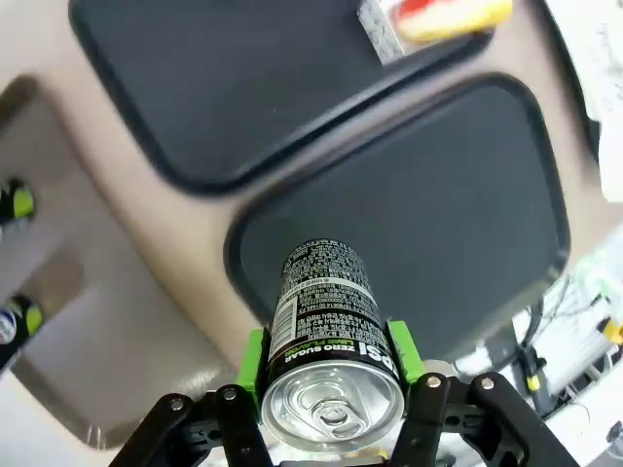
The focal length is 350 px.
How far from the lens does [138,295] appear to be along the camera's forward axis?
311 mm

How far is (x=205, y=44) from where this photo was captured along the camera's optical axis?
0.239 m

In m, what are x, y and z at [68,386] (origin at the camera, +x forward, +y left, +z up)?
(0.344, 0.317, -0.173)

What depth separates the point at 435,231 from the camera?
326mm

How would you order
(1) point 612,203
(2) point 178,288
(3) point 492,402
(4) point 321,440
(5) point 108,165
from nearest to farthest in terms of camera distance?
(3) point 492,402
(4) point 321,440
(5) point 108,165
(2) point 178,288
(1) point 612,203

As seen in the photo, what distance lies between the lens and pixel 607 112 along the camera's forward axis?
9.68 inches

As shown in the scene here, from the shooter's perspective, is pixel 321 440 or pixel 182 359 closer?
pixel 321 440

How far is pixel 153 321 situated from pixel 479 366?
0.575 metres

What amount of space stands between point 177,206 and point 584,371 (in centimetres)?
100.4

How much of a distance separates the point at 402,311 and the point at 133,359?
296 millimetres

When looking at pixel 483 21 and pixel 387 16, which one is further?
pixel 387 16

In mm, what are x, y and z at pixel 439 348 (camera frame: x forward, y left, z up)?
(383, -142, -114)

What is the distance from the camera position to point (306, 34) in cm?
24.7

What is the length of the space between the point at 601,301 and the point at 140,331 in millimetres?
820

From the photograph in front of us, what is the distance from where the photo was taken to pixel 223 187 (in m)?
0.285

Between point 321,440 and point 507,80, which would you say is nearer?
point 321,440

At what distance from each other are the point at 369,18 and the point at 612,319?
83.1 cm

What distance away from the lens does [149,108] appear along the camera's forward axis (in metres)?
0.252

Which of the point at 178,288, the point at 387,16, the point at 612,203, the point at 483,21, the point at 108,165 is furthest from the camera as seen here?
the point at 612,203

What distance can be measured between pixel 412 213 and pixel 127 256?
0.883 ft

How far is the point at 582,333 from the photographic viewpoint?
2.100 ft

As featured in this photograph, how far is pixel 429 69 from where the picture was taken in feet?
0.880

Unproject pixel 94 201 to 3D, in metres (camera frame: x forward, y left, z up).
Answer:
(0.272, 0.201, 0.044)
